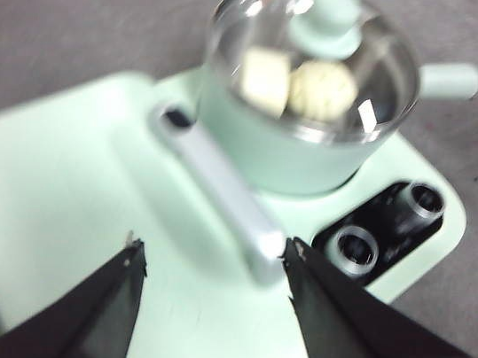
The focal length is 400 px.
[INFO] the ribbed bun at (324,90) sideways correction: Right 8.1cm
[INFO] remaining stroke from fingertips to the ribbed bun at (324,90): 20.1cm
